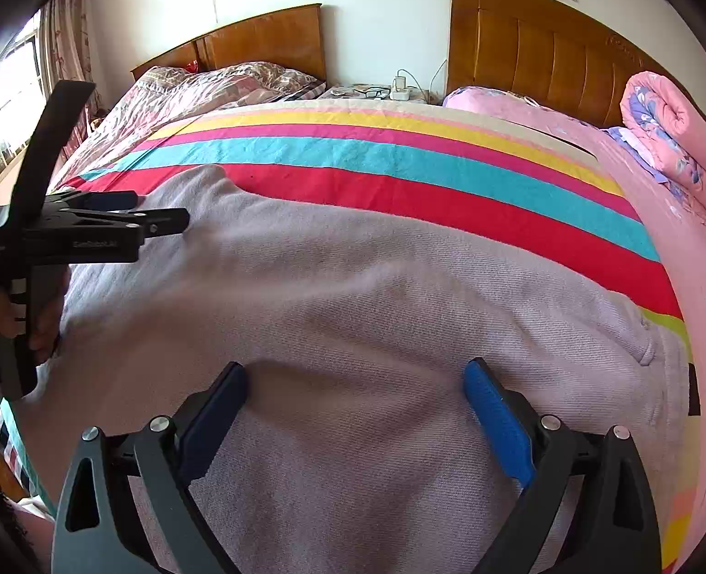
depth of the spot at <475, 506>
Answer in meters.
0.068 m
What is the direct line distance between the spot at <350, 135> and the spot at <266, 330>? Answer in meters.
0.238 m
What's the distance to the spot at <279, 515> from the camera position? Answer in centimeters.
7.6 cm
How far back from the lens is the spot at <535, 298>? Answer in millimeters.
111 mm
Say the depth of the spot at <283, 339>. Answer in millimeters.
117 mm
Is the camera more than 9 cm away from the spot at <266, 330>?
yes
